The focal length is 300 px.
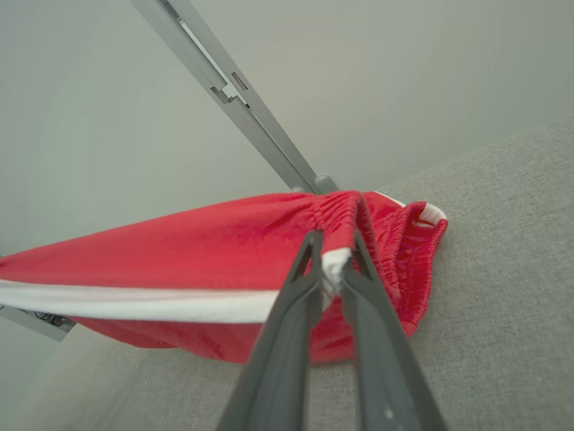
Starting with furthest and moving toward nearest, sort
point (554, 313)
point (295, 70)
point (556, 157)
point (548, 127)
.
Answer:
1. point (295, 70)
2. point (548, 127)
3. point (556, 157)
4. point (554, 313)

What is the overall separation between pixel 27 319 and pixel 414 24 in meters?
1.19

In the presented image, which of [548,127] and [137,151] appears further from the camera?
[137,151]

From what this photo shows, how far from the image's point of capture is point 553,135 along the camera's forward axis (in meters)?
0.21

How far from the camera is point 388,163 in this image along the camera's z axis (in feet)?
1.97

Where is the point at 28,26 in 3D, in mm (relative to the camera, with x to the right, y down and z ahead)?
(-451, -330, 536)

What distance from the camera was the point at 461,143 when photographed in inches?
21.39

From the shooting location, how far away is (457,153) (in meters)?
0.56

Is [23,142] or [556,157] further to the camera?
[23,142]

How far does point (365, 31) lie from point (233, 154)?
0.35 m

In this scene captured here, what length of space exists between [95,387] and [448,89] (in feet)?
2.16

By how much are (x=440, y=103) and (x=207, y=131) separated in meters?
0.46

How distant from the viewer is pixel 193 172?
70.4 centimetres

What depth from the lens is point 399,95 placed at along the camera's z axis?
505 mm

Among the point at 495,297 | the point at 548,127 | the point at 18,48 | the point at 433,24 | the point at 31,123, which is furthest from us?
the point at 31,123

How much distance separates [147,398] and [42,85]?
643 mm

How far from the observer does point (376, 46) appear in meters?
0.46

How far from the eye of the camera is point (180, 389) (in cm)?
25.5

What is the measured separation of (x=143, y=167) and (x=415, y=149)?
1.977 ft

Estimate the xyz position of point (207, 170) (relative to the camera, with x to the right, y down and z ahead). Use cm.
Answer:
(-17.9, -10.1, 69.3)

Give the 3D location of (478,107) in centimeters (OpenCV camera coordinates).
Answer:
(34.3, -19.5, 49.2)

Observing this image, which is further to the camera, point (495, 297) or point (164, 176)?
point (164, 176)

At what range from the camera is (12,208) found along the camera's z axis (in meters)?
0.87
